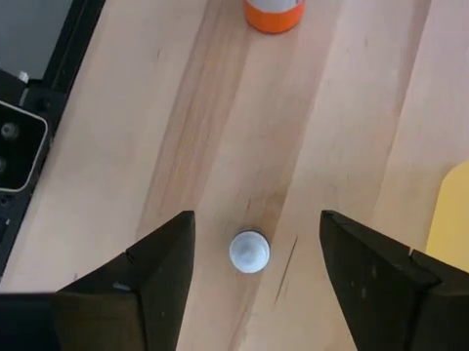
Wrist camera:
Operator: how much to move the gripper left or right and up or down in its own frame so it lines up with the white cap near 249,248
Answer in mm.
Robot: Left: 4 millimeters / down: 20 millimeters.
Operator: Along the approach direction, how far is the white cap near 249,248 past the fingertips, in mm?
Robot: Around 19 millimeters.
